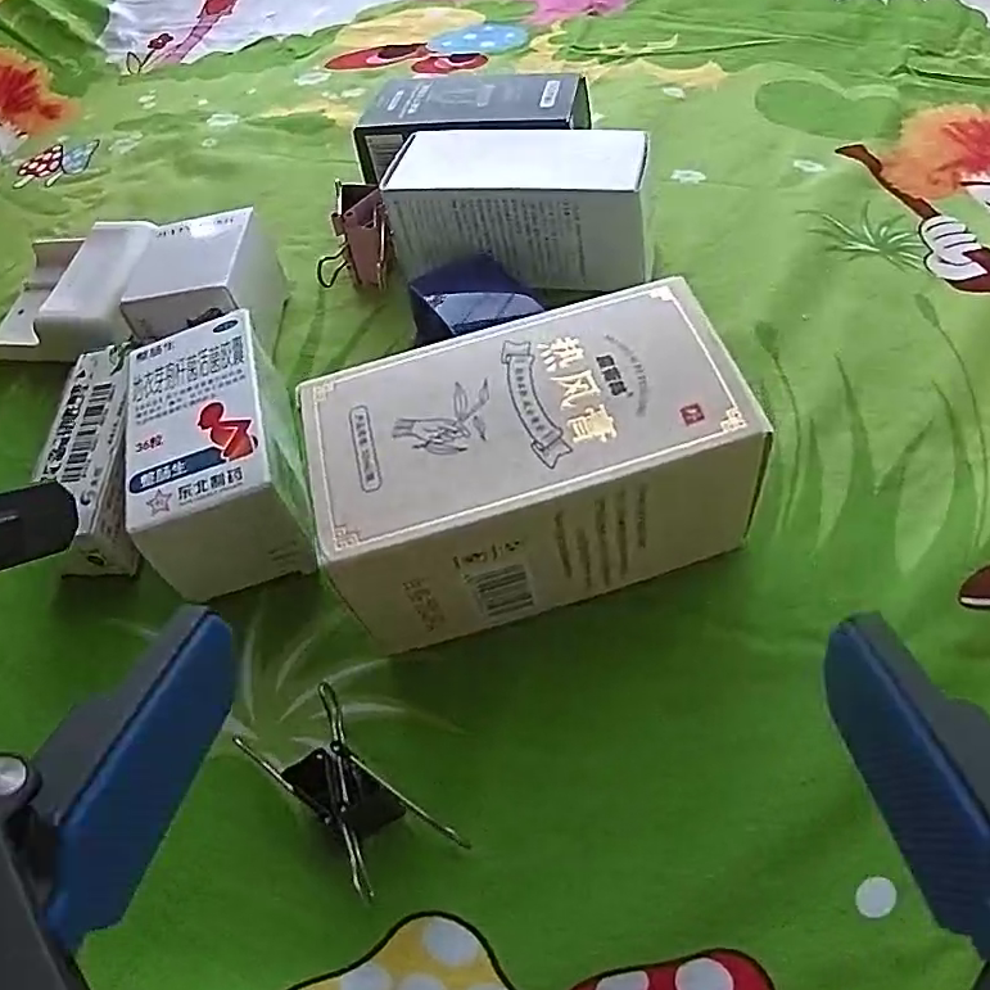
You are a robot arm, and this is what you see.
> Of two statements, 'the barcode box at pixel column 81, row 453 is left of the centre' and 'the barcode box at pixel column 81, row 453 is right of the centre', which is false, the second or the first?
the second
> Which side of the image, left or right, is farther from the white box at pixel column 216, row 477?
right
